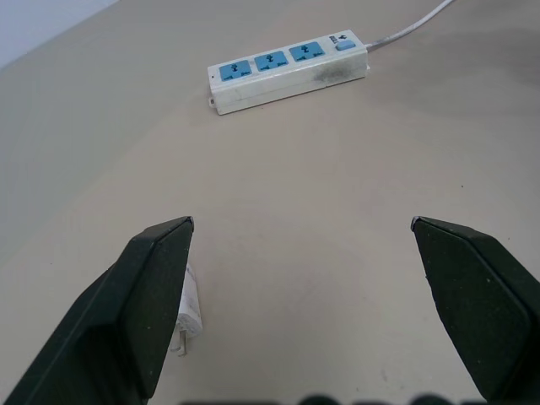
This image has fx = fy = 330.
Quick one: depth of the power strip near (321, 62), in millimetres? Approximately 346 millimetres.
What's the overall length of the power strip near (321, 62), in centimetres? Approximately 16.8 centimetres.
